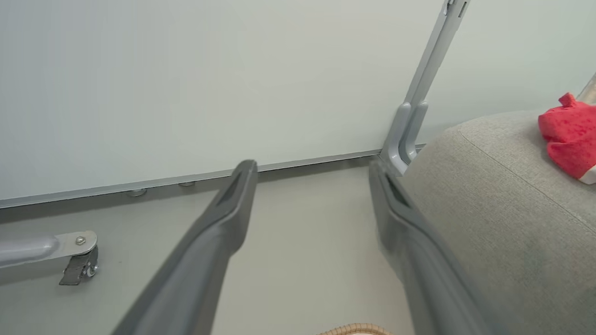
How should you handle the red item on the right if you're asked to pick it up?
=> It looks soft and crumpled, so pinch a fold of it gently and lift it slowly.
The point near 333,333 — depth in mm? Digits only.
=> 352
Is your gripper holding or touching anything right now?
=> No, the gripper's fingers are open and there is nothing between them.
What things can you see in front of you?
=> I can see a large pale panel, grey metal legs or supports, a caster wheel, a grey fabric-covered piece, a red cloth-like item and the edge of a tan rounded object.
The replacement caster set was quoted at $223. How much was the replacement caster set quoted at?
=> It was quoted at $223.
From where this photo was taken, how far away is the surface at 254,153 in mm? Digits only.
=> 650
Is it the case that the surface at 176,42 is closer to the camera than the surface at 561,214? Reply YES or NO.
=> NO
